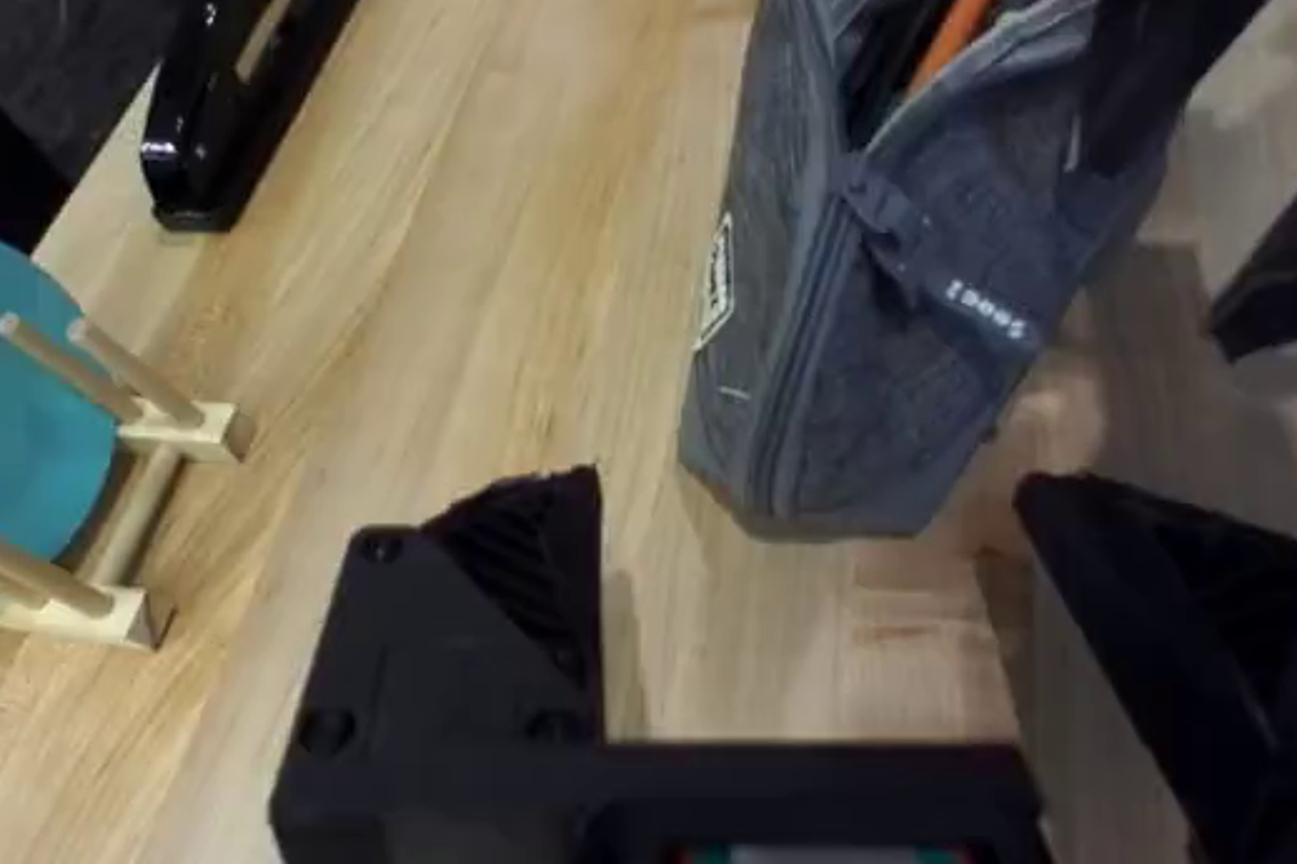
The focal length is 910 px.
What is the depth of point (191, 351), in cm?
35.1
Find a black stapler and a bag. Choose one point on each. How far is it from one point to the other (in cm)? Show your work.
Black stapler: pixel (269, 11), depth ≈ 40.4 cm
Bag: pixel (907, 246), depth ≈ 21.2 cm
Offset in the image plane ≈ 26.0 cm
Depth offset = 40.4 - 21.2 = 19.2 cm
Straight-line distance = √(offset in the image plane² + depth offset²) = √(26.0² + 19.2²) = 32.3 cm
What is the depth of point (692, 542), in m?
0.27
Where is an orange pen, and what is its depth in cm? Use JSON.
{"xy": [957, 13], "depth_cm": 30.3}
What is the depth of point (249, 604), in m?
0.29
